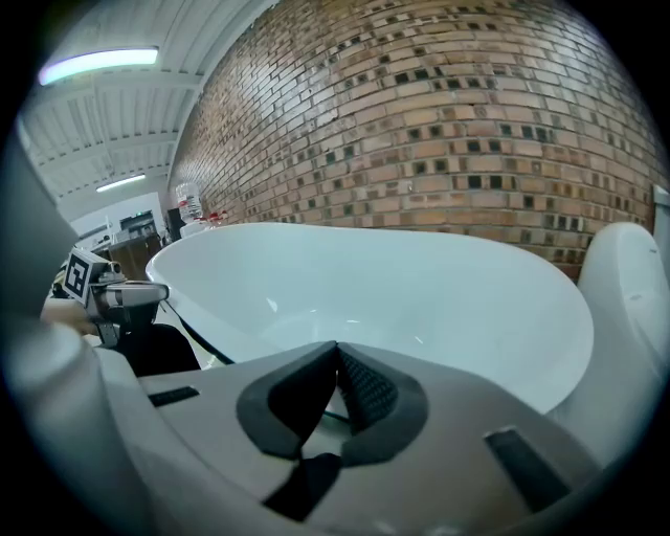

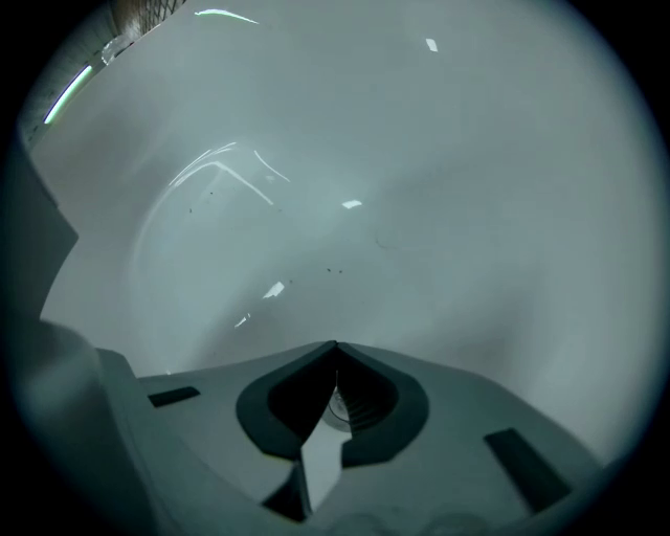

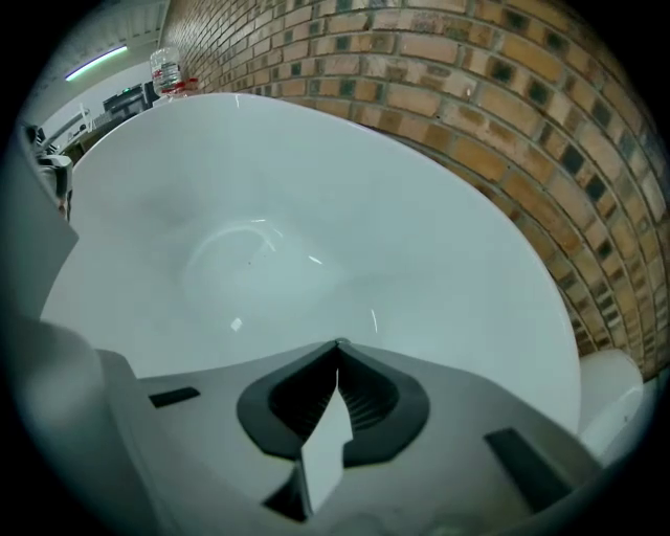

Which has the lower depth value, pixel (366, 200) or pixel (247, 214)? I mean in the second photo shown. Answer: pixel (366, 200)
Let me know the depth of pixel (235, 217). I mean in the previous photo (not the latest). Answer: 0.218 metres
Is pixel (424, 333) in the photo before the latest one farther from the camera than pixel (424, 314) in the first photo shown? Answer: no
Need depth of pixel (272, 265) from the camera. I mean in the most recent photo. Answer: 0.554 metres
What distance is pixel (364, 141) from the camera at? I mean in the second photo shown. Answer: 0.138 metres
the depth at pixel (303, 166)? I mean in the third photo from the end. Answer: 0.688 metres
